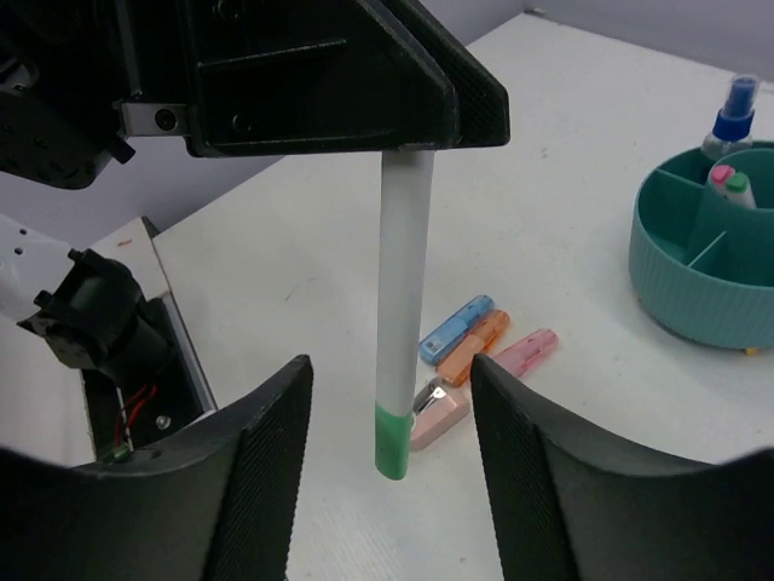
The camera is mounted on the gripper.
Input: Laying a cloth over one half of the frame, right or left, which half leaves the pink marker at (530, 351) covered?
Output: right
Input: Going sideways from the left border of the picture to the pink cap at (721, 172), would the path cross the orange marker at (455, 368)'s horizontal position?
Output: yes
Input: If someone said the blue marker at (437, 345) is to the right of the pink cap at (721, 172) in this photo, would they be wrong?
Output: yes
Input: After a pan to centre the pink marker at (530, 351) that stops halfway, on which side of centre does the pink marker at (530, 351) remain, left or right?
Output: right
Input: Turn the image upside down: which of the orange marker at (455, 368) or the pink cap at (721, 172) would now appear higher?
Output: the orange marker
